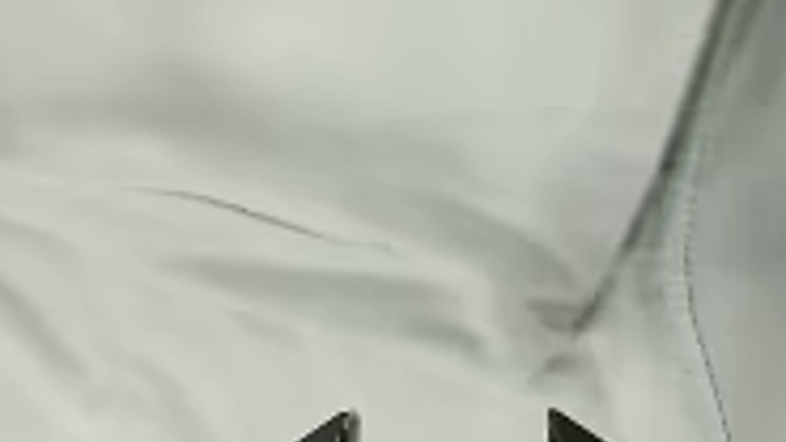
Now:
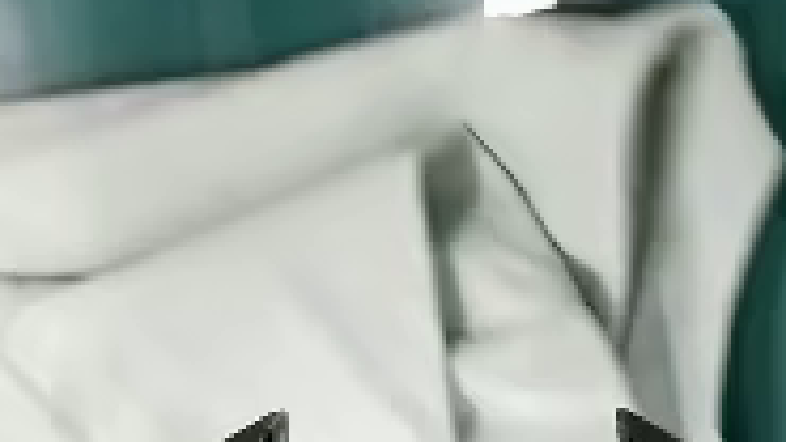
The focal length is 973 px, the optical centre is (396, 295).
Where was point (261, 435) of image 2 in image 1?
on the gripper
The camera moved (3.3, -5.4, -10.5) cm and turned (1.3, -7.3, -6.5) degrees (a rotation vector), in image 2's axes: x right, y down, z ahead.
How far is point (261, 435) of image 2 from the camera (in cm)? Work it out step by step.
Same point in image 1: it moves with the camera, so can't triangulate
Depth ≈ 15.5 cm
